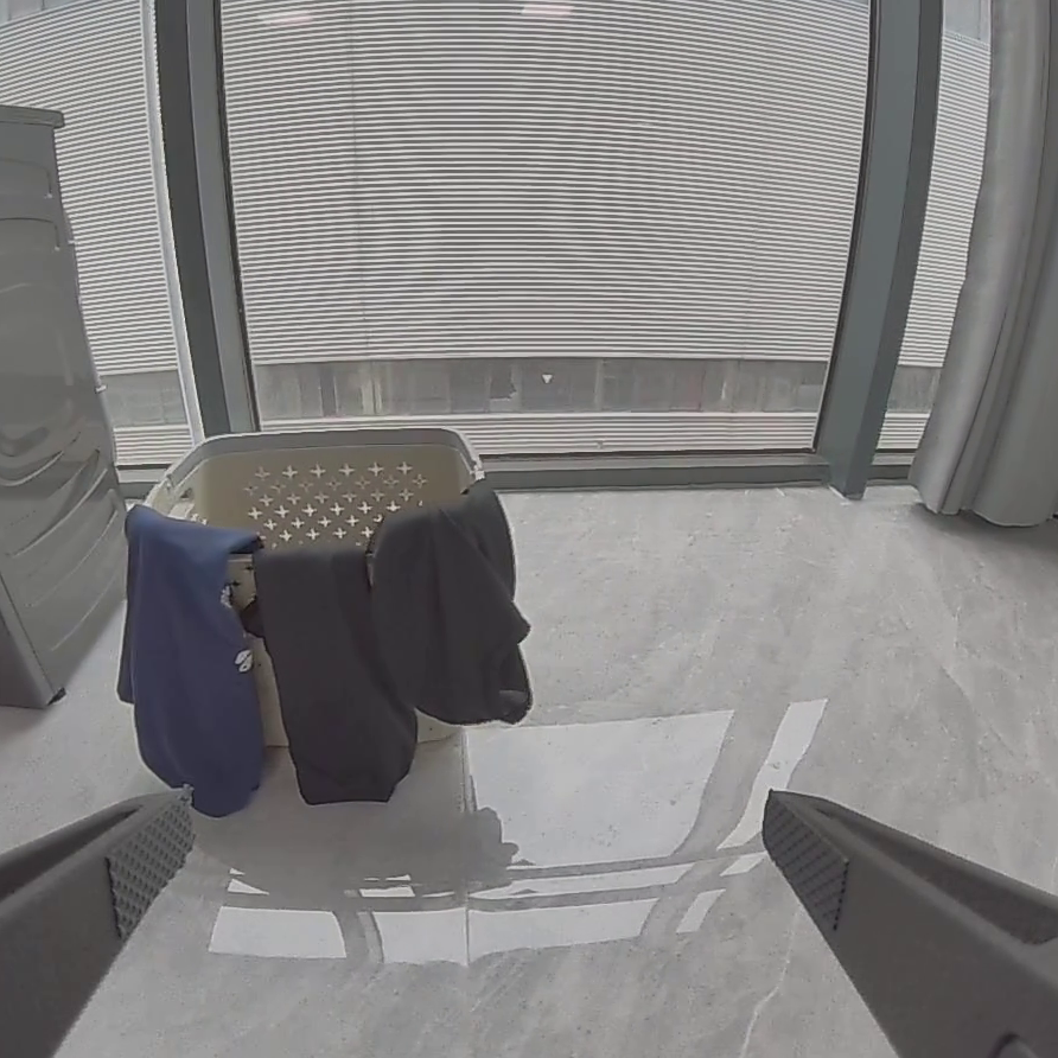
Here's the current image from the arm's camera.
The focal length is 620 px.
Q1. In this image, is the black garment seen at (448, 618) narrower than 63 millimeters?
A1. Nope

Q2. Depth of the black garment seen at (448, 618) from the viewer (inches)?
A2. Roughly 23.6 inches

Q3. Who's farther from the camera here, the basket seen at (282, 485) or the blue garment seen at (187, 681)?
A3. The basket

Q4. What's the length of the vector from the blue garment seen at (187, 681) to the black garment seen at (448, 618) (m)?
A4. Roughly 0.287 meters

